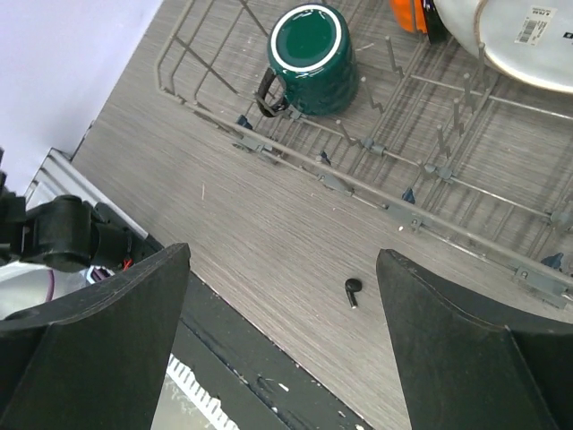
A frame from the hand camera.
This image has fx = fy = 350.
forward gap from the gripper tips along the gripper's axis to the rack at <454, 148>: 0.212 m.
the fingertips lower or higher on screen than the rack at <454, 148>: Lower.
